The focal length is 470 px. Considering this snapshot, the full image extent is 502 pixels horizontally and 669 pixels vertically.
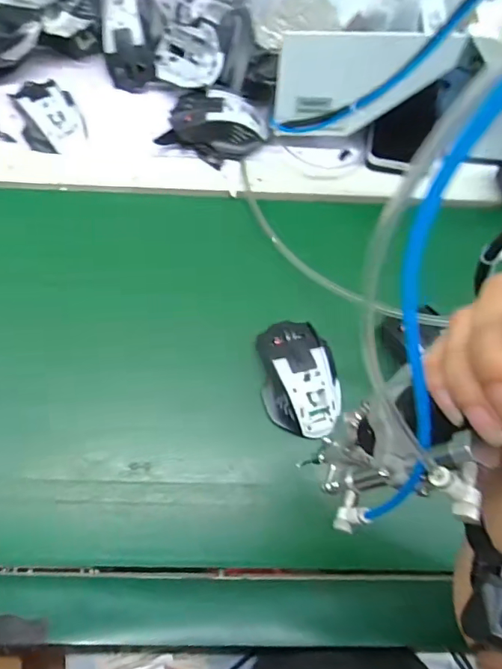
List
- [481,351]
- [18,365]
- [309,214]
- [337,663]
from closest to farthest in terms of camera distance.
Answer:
[481,351] < [337,663] < [18,365] < [309,214]

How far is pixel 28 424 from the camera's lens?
2.230 feet

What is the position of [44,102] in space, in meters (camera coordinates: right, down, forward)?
(-0.246, -0.276, 0.557)

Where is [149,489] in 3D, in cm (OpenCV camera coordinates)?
(-9.4, 14.2, 42.7)

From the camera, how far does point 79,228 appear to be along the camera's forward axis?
69.1cm

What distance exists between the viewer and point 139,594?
39.1cm

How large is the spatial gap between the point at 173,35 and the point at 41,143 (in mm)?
214

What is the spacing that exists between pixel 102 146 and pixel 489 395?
0.533m

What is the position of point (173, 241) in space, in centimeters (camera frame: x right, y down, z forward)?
(-11.8, -14.0, 70.9)

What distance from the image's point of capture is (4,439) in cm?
66.1

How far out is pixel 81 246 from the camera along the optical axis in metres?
0.698

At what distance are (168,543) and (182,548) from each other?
0.016 meters

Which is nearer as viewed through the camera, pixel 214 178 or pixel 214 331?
pixel 214 178

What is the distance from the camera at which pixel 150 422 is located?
716 millimetres

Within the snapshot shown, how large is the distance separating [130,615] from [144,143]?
51.4 centimetres

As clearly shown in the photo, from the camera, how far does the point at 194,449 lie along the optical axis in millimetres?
704

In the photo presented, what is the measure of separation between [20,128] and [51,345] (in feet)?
0.979

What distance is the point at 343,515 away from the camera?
0.265 metres

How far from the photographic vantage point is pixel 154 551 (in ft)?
1.390

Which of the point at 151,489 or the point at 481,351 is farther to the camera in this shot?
the point at 151,489

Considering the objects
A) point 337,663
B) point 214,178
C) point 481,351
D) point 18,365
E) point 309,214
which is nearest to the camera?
point 481,351

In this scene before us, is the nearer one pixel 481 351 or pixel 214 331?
pixel 481 351

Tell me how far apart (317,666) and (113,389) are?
1.487ft
